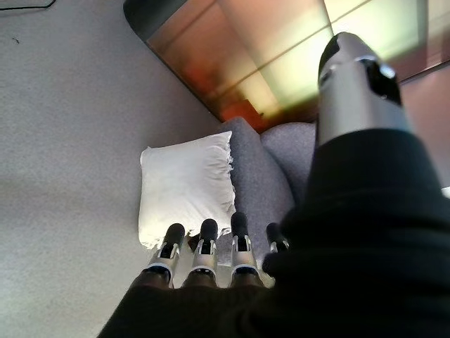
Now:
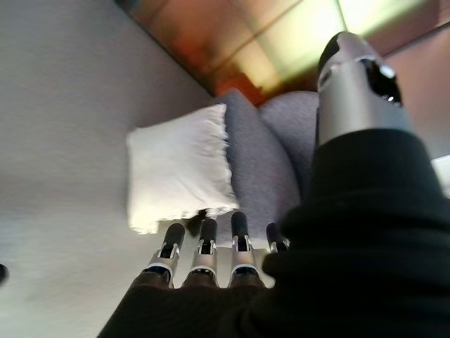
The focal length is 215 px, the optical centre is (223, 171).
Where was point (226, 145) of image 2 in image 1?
[231, 168]
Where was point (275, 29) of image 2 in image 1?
[277, 64]
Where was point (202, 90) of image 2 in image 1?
[208, 113]
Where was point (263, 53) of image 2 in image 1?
[265, 83]
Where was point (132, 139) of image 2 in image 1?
[146, 158]
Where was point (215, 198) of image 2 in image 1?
[221, 219]
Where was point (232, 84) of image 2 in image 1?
[237, 110]
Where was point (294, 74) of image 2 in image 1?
[293, 104]
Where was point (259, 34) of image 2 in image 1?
[263, 67]
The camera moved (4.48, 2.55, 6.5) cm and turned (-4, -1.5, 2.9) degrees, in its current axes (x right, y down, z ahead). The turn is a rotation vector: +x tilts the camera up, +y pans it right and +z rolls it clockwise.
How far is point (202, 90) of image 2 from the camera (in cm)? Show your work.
Match in image 1: (208, 113)
Lens distortion: small
With the camera's turn undone = (208, 113) rotated by (4, 1.5, -2.9) degrees = (210, 97)
Disparity in x = 210 − 202 = 8 px, too small to triangulate
Depth ≈ 145.2 cm
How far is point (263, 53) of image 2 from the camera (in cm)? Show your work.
Match in image 1: (265, 83)
Lens distortion: small
With the camera's turn undone = (265, 83) rotated by (4, 1.5, -2.9) degrees = (267, 62)
Disparity in y = 62 − 53 = 9 px, too small to triangulate
Depth ≈ 135.0 cm
